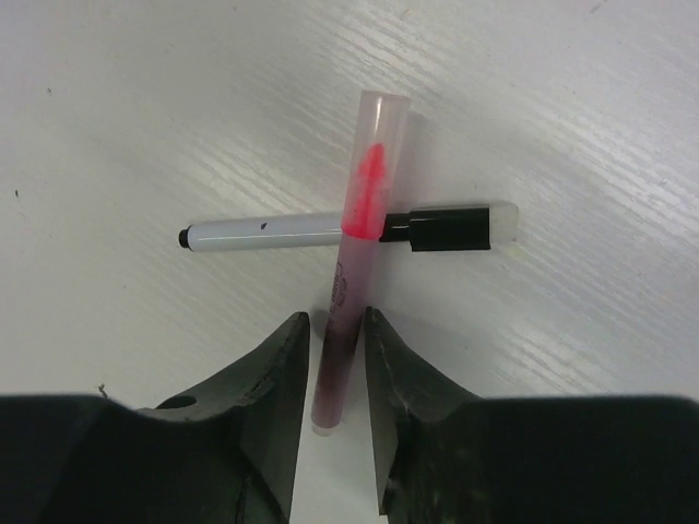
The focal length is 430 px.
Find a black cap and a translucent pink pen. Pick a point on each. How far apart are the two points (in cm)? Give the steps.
Black cap: pixel (433, 229), depth ≈ 12.3 cm
Translucent pink pen: pixel (382, 117), depth ≈ 12.1 cm
Difference in the image plane ≈ 3.5 cm
Depth difference = 12.3 − 12.1 = 0.2 cm
Straight-line distance = √(difference in the image plane² + depth difference²) = √(3.5² + 0.2²) = 3.5 cm
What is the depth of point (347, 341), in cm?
14.1
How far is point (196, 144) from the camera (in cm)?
14.6
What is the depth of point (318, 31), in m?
0.13
